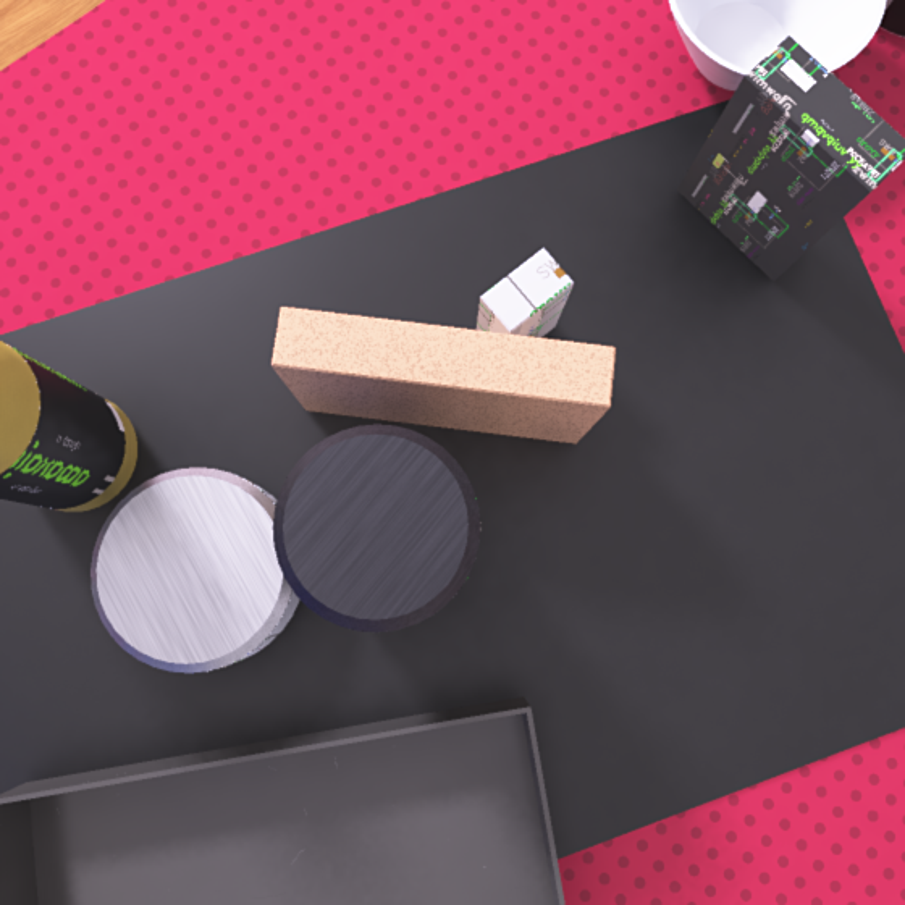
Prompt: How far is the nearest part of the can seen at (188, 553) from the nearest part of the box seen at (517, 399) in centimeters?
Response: 4.1 cm

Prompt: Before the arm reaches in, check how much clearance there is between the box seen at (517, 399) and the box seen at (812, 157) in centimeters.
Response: 10.7 cm

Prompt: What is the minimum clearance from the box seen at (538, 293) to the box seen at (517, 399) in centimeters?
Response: 0.8 cm

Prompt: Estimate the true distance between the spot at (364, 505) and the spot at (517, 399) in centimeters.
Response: 8.4 cm

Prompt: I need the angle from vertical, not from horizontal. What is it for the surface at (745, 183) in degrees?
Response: 0 deg

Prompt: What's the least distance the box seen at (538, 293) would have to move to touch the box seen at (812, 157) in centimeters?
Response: 9.2 cm

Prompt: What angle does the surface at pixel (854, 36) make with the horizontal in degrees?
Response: 65 deg

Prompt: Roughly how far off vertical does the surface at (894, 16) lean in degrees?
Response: 0 deg

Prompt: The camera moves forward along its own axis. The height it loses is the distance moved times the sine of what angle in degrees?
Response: 81 deg

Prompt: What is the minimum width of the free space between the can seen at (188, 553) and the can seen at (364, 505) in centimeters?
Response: 0.9 cm

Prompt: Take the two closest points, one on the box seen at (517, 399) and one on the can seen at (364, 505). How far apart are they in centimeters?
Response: 2.4 cm

